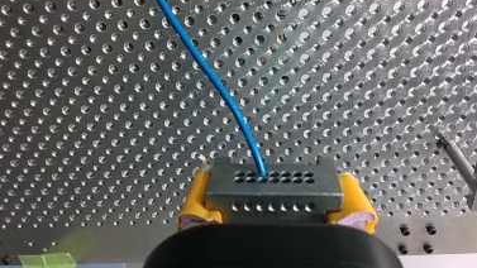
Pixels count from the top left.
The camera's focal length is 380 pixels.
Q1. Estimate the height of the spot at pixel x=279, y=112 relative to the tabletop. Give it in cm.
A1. 0.0 cm

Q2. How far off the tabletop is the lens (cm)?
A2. 33.7 cm

